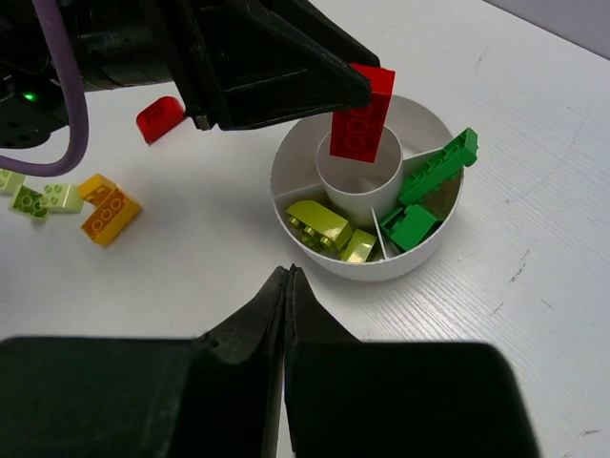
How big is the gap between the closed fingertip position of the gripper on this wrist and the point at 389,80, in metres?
0.13

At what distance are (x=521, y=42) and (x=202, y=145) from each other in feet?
1.23

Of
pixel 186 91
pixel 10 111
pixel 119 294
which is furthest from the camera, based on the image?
pixel 119 294

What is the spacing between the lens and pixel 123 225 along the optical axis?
441 millimetres

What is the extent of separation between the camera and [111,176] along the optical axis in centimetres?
47.9

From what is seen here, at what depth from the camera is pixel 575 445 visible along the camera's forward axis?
0.918ft

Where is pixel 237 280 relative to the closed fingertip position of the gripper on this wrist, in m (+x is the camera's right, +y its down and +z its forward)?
(-0.064, 0.031, 0.240)

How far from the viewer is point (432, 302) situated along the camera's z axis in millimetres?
336

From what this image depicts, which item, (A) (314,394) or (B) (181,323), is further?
(B) (181,323)

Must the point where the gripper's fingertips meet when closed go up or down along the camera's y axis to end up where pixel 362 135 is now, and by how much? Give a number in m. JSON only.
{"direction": "up", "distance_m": 0.079}

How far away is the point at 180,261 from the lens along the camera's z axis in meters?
0.41

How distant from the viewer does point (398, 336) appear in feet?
1.10

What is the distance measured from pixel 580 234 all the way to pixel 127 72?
375mm

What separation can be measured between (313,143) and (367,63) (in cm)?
13.4

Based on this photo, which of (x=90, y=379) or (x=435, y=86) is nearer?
(x=90, y=379)

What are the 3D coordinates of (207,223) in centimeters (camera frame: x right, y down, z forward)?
(-11.0, -1.2, 42.0)

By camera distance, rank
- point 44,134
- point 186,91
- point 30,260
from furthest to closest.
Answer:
point 30,260 > point 44,134 > point 186,91

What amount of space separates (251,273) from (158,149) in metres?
0.21

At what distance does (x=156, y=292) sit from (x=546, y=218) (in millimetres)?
397

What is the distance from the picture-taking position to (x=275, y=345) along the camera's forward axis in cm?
7.5

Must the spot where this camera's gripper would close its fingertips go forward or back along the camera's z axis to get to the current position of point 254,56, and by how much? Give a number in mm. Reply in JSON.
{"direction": "forward", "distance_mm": 43}

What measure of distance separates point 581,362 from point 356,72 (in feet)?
0.94

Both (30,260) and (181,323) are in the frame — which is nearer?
(181,323)

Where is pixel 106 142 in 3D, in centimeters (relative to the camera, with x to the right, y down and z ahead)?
(-26.9, -12.4, 50.0)

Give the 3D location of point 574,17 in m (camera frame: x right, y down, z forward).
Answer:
(0.266, -0.214, 0.365)

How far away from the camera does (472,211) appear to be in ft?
1.16

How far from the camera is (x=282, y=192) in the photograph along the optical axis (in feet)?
1.04
